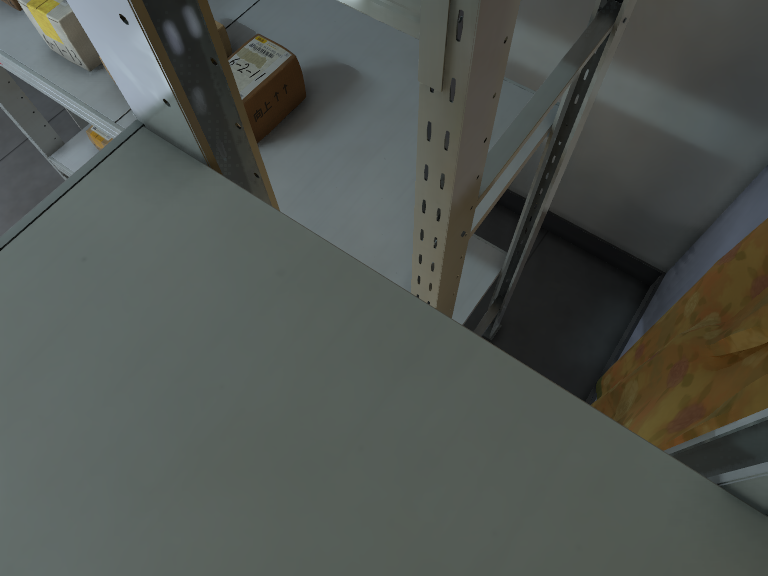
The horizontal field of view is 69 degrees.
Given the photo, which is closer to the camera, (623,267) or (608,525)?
(608,525)

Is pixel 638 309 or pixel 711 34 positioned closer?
pixel 711 34

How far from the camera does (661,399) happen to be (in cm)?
75.6

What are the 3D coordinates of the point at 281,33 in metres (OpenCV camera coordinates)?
(-0.185, -0.461, 1.005)

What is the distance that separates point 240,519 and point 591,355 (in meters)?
1.591

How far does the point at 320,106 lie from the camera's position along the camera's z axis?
3.037 feet

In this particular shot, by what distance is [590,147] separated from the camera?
58.64 inches

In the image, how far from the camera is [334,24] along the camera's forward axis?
101.2cm

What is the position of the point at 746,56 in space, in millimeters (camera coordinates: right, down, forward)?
(704, -450, 1078)

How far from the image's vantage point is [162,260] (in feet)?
0.970

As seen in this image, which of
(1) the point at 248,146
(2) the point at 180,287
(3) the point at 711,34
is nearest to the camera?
(2) the point at 180,287

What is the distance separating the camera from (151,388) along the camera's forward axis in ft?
0.869

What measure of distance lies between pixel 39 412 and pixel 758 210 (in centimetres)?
119.0

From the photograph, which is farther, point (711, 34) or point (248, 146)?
point (711, 34)

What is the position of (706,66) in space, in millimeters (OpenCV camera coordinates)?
(662, -454, 1139)

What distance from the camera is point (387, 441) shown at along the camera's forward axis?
0.251 metres

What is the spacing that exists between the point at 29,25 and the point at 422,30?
1023 mm

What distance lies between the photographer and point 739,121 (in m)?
1.186

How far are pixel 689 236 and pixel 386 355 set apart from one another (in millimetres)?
1513

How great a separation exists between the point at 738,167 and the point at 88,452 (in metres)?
1.433

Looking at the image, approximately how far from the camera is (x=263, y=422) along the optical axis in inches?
10.10

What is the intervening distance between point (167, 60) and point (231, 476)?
19.5 cm

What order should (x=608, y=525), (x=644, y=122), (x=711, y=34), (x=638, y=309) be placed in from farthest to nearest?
(x=638, y=309)
(x=644, y=122)
(x=711, y=34)
(x=608, y=525)
